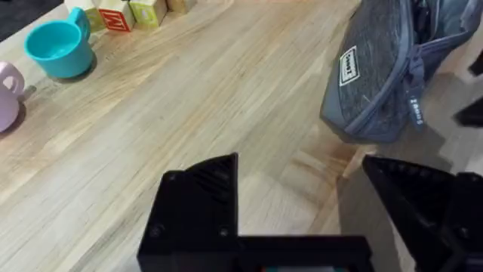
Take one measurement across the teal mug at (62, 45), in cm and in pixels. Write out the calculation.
Physical span ≈ 6.0 cm
Endpoints: (50, 22), (77, 75)
Span in pixels = √((77 − 50)² + (75 − 22)²) = 59 px
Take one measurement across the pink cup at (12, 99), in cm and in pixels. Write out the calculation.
Physical span ≈ 5.6 cm
Endpoints: (12, 65), (12, 123)
Span in pixels = 123 − 65 = 58 px
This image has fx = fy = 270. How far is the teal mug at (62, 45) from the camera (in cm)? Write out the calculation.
Distance = focal length × physical span / span in pixels = 270 × 6.0 / 59 = 27.5 cm
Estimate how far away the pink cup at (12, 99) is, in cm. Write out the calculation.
Distance = focal length × physical span / span in pixels = 270 × 5.6 / 58 = 26.1 cm
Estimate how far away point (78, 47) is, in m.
0.281
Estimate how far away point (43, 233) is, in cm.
23.2
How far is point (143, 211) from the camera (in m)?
0.241
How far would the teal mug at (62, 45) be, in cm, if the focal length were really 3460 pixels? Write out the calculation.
Distance = focal length × physical span / span in pixels = 3460 × 6.0 / 59 = 351.9 cm
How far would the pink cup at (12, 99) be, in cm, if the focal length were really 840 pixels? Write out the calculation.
Distance = focal length × physical span / span in pixels = 840 × 5.6 / 58 = 81.1 cm
